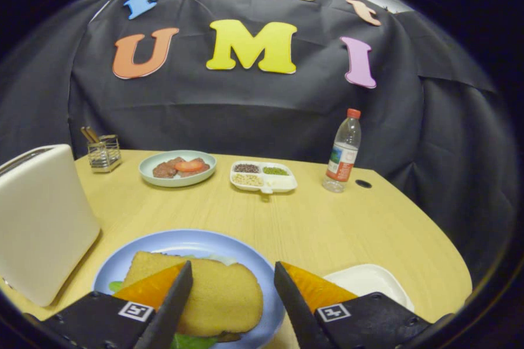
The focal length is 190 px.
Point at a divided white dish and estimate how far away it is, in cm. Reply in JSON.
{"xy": [283, 185], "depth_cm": 42.6}
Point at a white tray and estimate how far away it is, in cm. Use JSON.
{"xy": [371, 278], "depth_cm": 17.1}
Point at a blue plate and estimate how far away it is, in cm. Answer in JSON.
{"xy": [189, 244], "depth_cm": 22.5}
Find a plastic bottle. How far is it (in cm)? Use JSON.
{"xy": [343, 149], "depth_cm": 38.6}
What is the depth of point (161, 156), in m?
0.512
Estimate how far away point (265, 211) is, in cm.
34.0
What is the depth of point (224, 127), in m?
0.694
